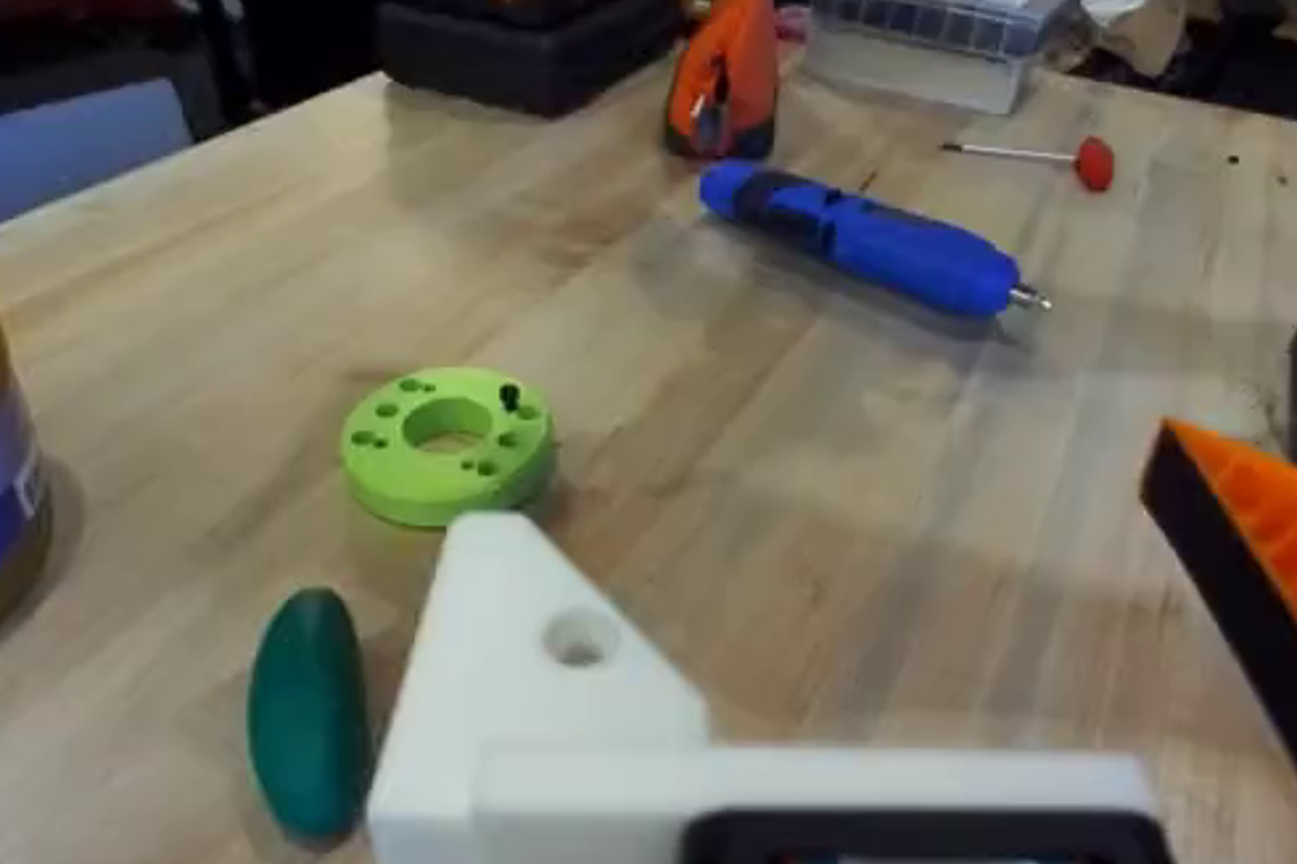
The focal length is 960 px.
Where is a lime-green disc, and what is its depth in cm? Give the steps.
Location: (450, 429)
Edges: (348, 471), (549, 417)
Size in the image = √((549 − 348)² + (471 − 417)²) = 208 px
True size ≈ 8.5 cm
Distance from the camera = focal length × true size / size in the image = 960 × 8.5 / 208 = 39.2 cm
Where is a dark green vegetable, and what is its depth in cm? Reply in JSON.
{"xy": [307, 720], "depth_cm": 28.7}
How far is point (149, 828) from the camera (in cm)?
28.8
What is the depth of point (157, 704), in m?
0.321
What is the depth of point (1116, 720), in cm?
33.8
